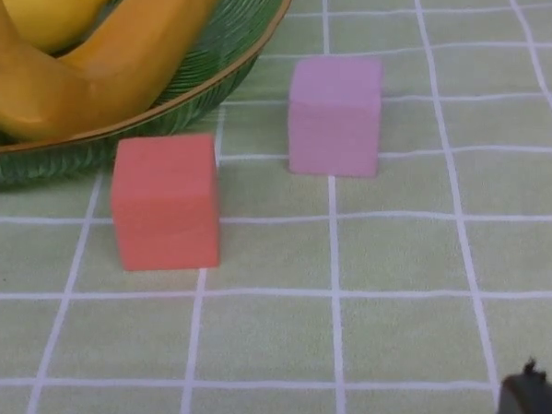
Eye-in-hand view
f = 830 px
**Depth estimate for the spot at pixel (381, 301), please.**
284 mm, roughly.

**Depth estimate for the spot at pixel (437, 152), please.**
345 mm, roughly.

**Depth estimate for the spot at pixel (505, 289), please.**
286 mm, roughly.

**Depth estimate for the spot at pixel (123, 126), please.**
324 mm, roughly.

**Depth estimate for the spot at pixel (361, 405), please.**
252 mm, roughly.

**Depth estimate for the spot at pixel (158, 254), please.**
293 mm, roughly.

